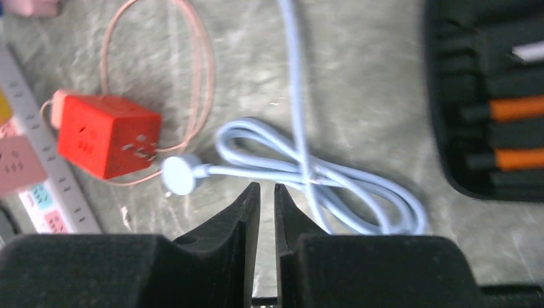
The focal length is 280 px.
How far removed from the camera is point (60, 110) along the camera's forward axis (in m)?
0.27

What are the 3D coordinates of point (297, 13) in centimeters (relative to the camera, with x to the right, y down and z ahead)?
(1.5, -10.4, 20.8)

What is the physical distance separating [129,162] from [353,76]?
212 millimetres

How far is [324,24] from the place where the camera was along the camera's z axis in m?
0.20

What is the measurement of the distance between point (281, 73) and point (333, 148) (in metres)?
0.07

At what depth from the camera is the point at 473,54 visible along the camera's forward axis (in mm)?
166

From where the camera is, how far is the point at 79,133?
237 mm

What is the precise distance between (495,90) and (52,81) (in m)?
0.42

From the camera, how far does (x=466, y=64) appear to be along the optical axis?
0.17m

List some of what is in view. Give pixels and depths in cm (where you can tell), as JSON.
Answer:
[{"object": "red cube adapter", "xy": [108, 136], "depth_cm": 22.8}, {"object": "coiled blue cable", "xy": [321, 176]}]

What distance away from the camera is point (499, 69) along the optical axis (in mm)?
160

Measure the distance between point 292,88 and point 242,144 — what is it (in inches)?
2.81

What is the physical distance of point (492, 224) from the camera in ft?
0.65

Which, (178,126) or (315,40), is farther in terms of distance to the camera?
(178,126)

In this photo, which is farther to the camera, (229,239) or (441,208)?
(441,208)

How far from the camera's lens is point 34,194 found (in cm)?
34.3

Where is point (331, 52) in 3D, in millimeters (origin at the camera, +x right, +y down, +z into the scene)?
(40, -74, 206)
